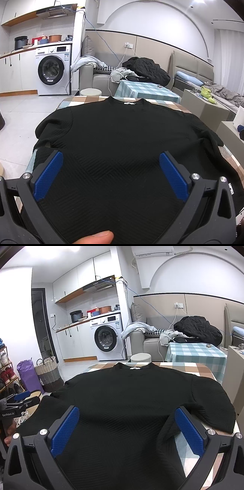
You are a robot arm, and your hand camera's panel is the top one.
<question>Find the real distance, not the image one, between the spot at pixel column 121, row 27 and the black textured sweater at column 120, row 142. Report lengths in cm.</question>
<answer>Best guess: 305.4 cm.</answer>
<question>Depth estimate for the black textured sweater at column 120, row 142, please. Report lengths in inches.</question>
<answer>It's 15.2 in away.</answer>
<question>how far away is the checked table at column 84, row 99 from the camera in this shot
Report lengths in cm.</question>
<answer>Estimated at 69.3 cm.</answer>
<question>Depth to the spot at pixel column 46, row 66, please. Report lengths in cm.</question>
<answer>Its depth is about 181.3 cm.</answer>
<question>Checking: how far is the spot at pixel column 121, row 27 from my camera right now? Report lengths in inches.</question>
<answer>Looks like 86.5 in.</answer>
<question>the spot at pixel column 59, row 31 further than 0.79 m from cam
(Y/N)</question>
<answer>Y</answer>
